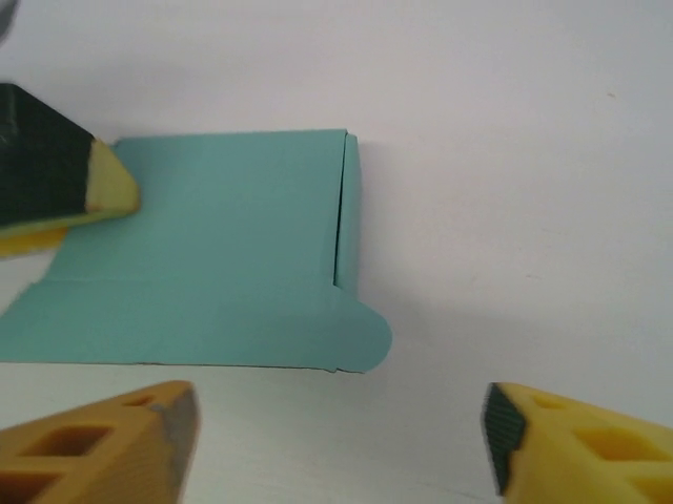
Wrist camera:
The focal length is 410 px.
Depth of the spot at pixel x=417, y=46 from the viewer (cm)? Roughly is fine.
The spot at pixel x=417, y=46 sits about 34 centimeters away.

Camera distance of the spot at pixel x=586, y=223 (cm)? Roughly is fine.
24 centimeters or so.

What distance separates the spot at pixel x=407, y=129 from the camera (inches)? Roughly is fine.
Depth: 11 inches.

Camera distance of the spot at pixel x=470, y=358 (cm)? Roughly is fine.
Maybe 21 centimeters.

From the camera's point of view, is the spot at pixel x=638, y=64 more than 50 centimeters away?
No

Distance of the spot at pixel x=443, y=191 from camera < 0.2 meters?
No

